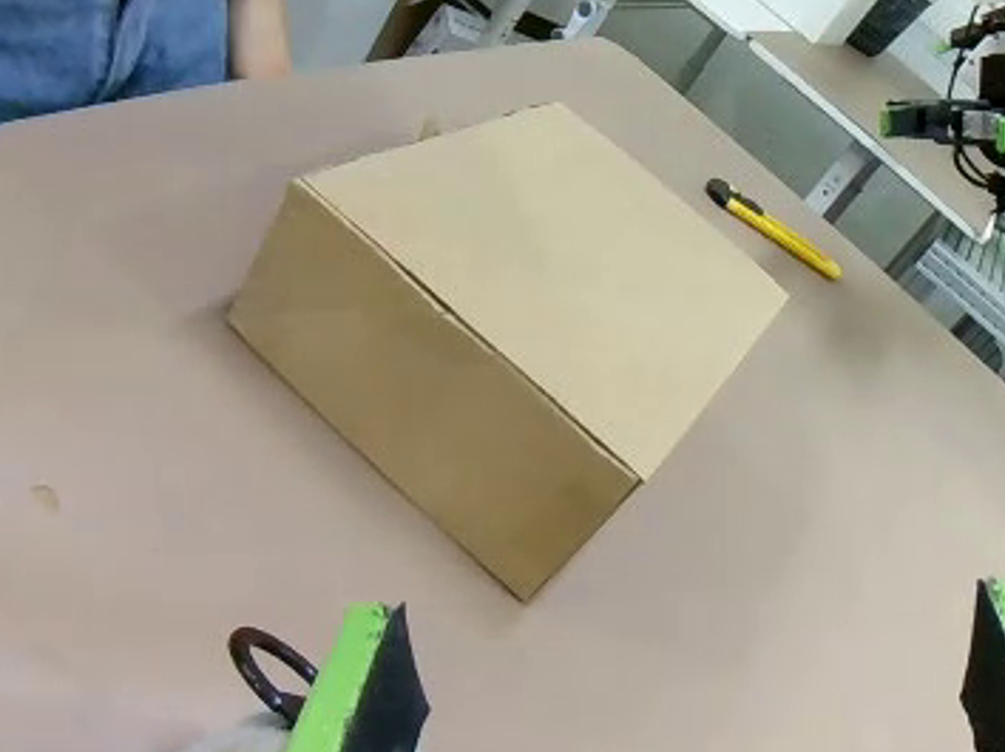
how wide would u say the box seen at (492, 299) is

17.3 centimeters.

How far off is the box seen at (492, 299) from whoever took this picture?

40.2 centimeters.

